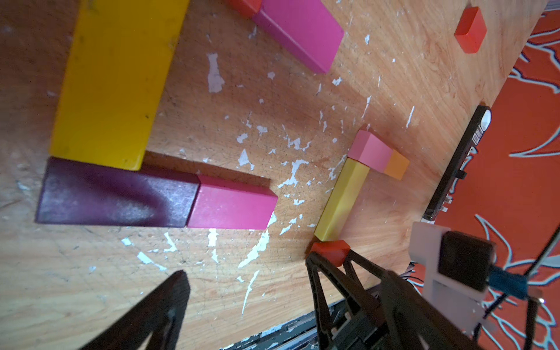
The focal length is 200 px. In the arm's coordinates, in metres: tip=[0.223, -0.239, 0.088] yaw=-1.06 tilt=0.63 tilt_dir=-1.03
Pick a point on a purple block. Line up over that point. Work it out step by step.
Purple block: pixel (88, 193)
Where the gripper would land: (236, 218)
Offset right in the picture ≈ -0.064 m
Offset up in the picture ≈ 0.042 m
Picture right, in the arm's axes = (cos(yaw), sin(yaw)) = (cos(-1.06), sin(-1.06)) = (0.489, -0.872)
Picture up, in the arm's axes = (-sin(yaw), cos(yaw)) = (0.872, 0.489)
Move = offset right × picture right + offset up × picture up = -0.064 × (0.489, -0.872) + 0.042 × (0.872, 0.489) = (0.005, 0.076) m
New position = tip + move = (0.223, -0.239) + (0.005, 0.076) = (0.228, -0.163) m
Distance to move = √(0.005² + 0.076²) = 0.076 m
Lined up already (within 0.02 m)? 0.076 ≥ 0.02, so no
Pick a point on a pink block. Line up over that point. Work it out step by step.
Pink block: pixel (300, 23)
Where the gripper would land: (236, 218)
Offset right in the picture ≈ 0.051 m
Offset up in the picture ≈ 0.109 m
Picture right, in the arm's axes = (cos(yaw), sin(yaw)) = (cos(-1.06), sin(-1.06)) = (0.489, -0.872)
Picture up, in the arm's axes = (-sin(yaw), cos(yaw)) = (0.872, 0.489)
Move = offset right × picture right + offset up × picture up = 0.051 × (0.489, -0.872) + 0.109 × (0.872, 0.489) = (0.120, 0.009) m
New position = tip + move = (0.223, -0.239) + (0.120, 0.009) = (0.343, -0.230) m
Distance to move = √(0.120² + 0.009²) = 0.120 m
Lined up already (within 0.02 m)? 0.120 ≥ 0.02, so no
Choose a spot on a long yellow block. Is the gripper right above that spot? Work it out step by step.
Long yellow block: pixel (127, 32)
Where the gripper would land: (236, 218)
Offset right in the picture ≈ -0.034 m
Offset up in the picture ≈ 0.099 m
Picture right, in the arm's axes = (cos(yaw), sin(yaw)) = (cos(-1.06), sin(-1.06)) = (0.489, -0.872)
Picture up, in the arm's axes = (-sin(yaw), cos(yaw)) = (0.872, 0.489)
Move = offset right × picture right + offset up × picture up = -0.034 × (0.489, -0.872) + 0.099 × (0.872, 0.489) = (0.070, 0.078) m
New position = tip + move = (0.223, -0.239) + (0.070, 0.078) = (0.293, -0.161) m
Distance to move = √(0.070² + 0.078²) = 0.105 m
Lined up (within 0.02 m)? 0.105 ≥ 0.02, so no
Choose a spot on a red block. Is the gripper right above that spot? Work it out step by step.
Red block: pixel (469, 33)
Where the gripper would land: (236, 218)
Offset right in the picture ≈ 0.317 m
Offset up in the picture ≈ 0.122 m
Picture right, in the arm's axes = (cos(yaw), sin(yaw)) = (cos(-1.06), sin(-1.06)) = (0.489, -0.872)
Picture up, in the arm's axes = (-sin(yaw), cos(yaw)) = (0.872, 0.489)
Move = offset right × picture right + offset up × picture up = 0.317 × (0.489, -0.872) + 0.122 × (0.872, 0.489) = (0.261, -0.217) m
New position = tip + move = (0.223, -0.239) + (0.261, -0.217) = (0.484, -0.456) m
Distance to move = √(0.261² + (-0.217)²) = 0.339 m
Lined up (within 0.02 m)? 0.339 ≥ 0.02, so no
